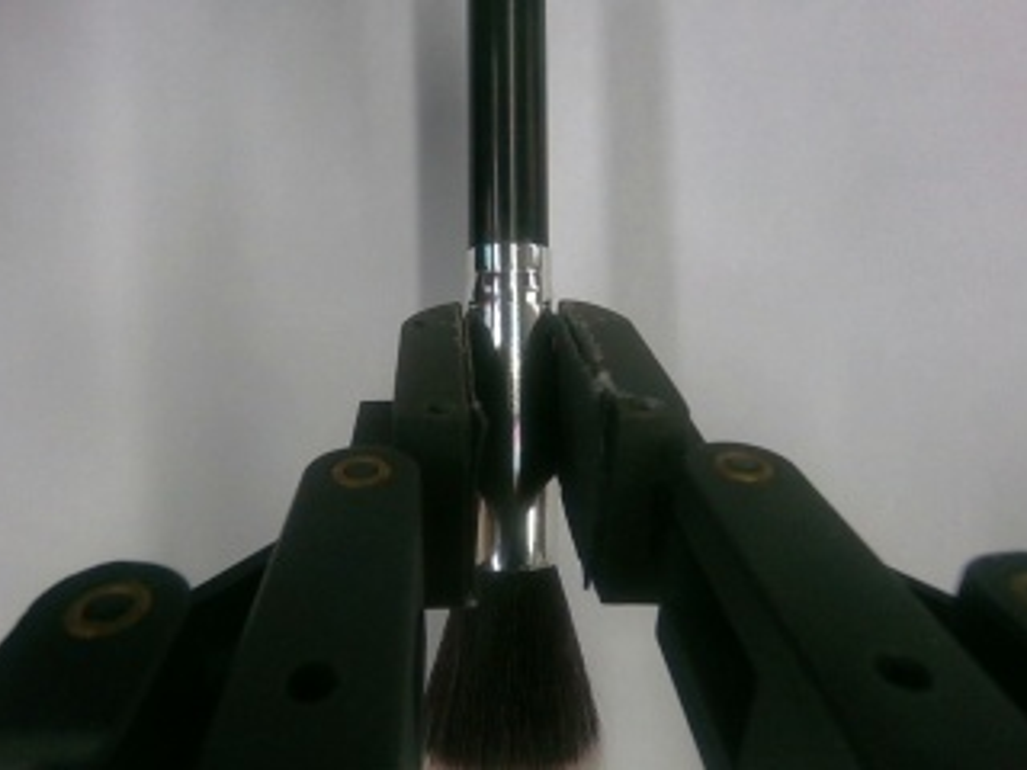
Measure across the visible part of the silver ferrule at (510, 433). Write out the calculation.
Real size ≈ 4.4 cm
Opposite edges: (510, 245), (510, 569)
Size in the image = 569 - 245 = 324 px
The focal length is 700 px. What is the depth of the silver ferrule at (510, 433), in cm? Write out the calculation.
Distance from the camera = focal length × real size / size in the image = 700 × 4.4 / 324 = 9.5 cm
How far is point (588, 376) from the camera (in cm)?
8.4
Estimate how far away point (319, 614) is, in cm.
5.3
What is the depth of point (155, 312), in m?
0.156
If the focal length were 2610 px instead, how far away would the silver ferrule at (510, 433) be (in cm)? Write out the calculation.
Distance from the camera = focal length × real size / size in the image = 2610 × 4.4 / 324 = 35.4 cm
